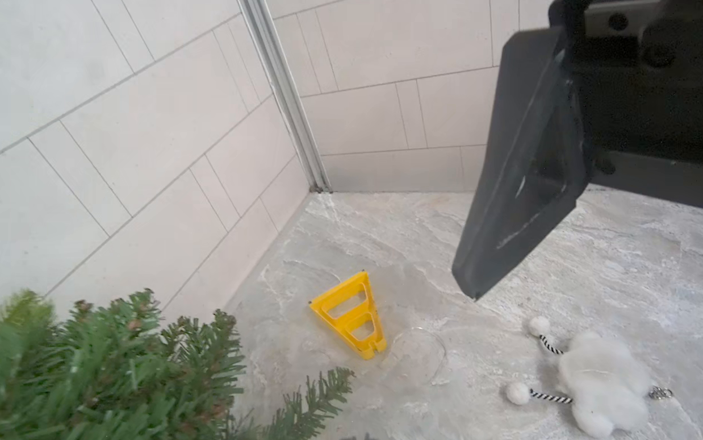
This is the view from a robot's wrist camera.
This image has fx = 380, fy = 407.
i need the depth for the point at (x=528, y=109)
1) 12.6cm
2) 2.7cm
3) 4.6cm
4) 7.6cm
1
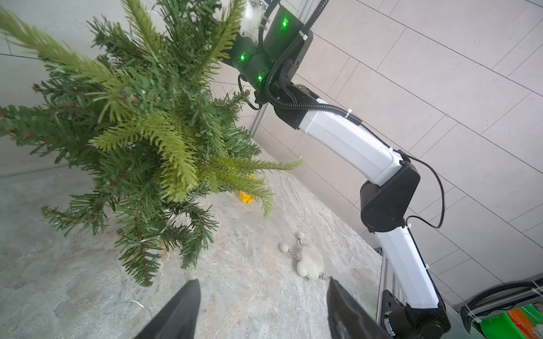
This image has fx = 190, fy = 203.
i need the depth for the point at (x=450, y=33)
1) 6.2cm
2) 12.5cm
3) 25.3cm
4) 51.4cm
4
